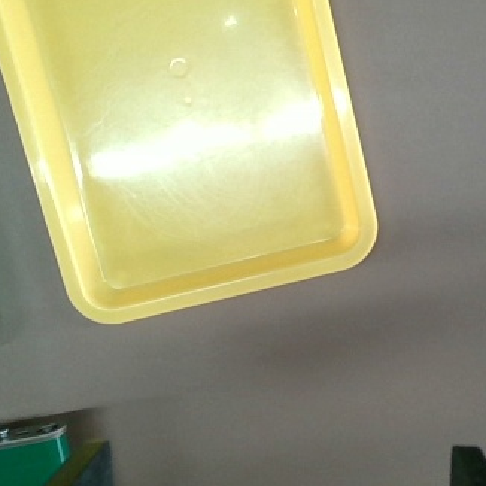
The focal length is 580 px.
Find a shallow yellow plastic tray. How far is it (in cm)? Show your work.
Pixel: (161, 20)
Endpoints: (18, 125), (339, 54)
Span in the image = sqrt((339 - 18)^2 + (125 - 54)^2) = 329 px
Physical span: about 26.4 cm
Distance from the camera = focal length * physical span / span in the image = 580 * 26.4 / 329 = 46.5 cm
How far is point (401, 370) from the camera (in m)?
0.535
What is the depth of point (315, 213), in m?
0.511
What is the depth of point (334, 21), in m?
0.493
